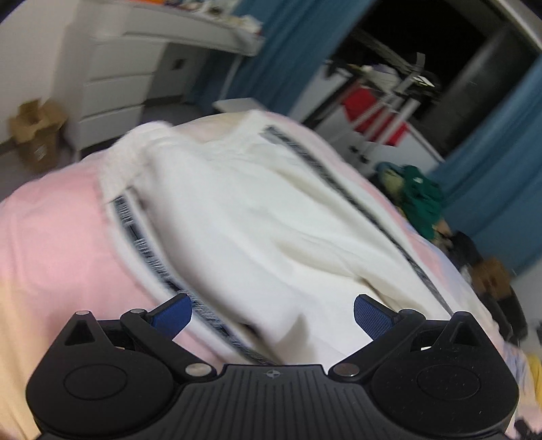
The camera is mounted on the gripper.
Between the point at 405,267 and the point at 270,210, which is further from where the shot was taken?

I think the point at 405,267.

Next, the distance between the point at 356,192 and the point at 366,60.

About 2.191 meters.

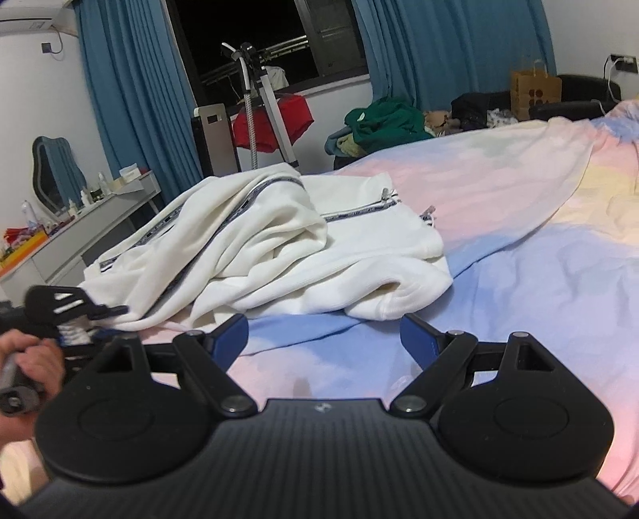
Between the point at 558,292 and the point at 150,185, which is further from where the shot was taken?

I think the point at 150,185.

Next, the distance between the point at 409,163 and the point at 318,88.

About 1.329 meters.

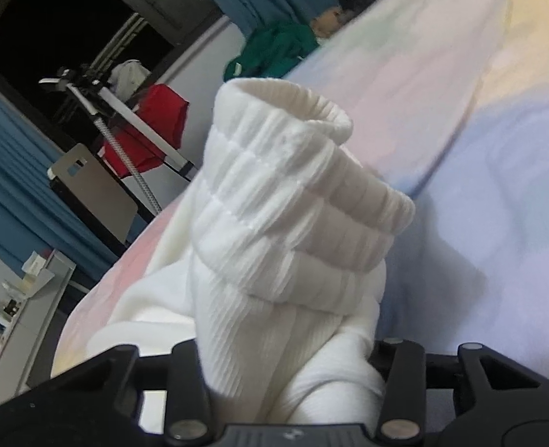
Between the point at 494,265 and the point at 389,75, which is further from where the shot was taken?

I think the point at 389,75.

Next, the distance between the point at 494,265 and the point at 316,26.

About 1.535 meters.

